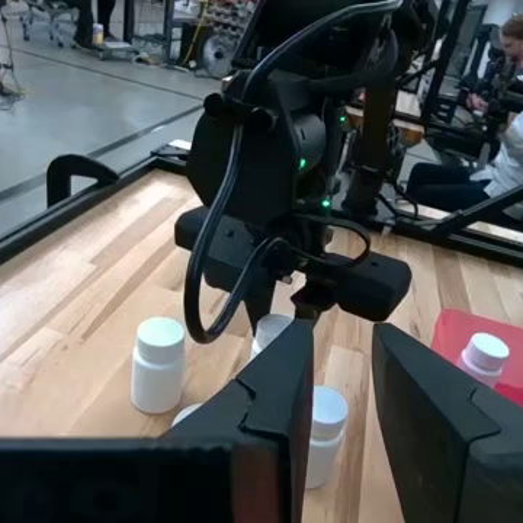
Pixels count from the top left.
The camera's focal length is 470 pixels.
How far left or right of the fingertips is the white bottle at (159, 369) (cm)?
left: 12.1 cm
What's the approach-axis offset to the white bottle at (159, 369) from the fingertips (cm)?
~20.9 cm
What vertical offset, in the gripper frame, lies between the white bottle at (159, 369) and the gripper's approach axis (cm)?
down: 13.9 cm
